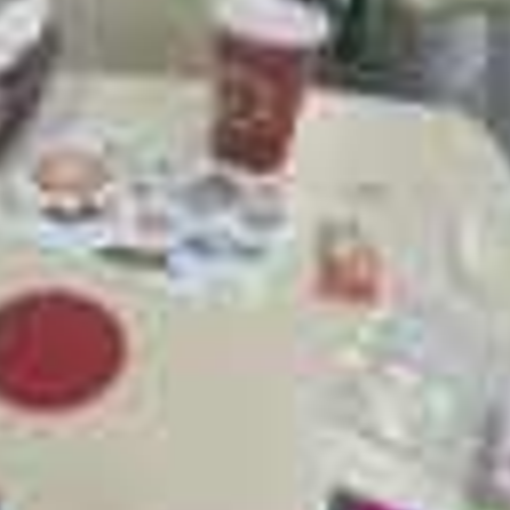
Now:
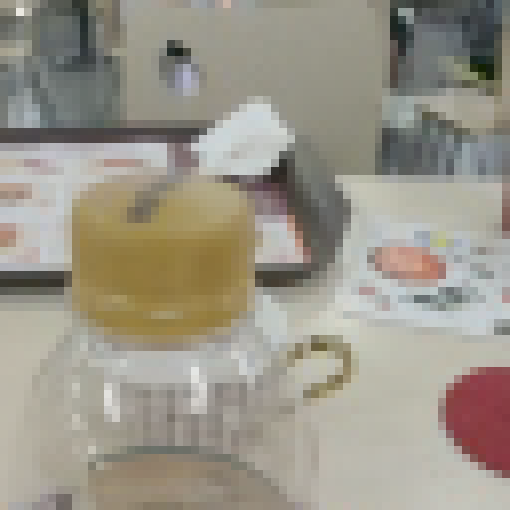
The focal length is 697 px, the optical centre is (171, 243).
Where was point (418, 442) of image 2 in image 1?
out of view
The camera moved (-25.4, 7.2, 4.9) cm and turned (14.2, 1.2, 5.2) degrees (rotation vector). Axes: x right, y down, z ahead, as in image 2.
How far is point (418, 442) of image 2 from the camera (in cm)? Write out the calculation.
Same point in image 1: out of view, so can't triangulate
Estimated depth ≈ 31.5 cm
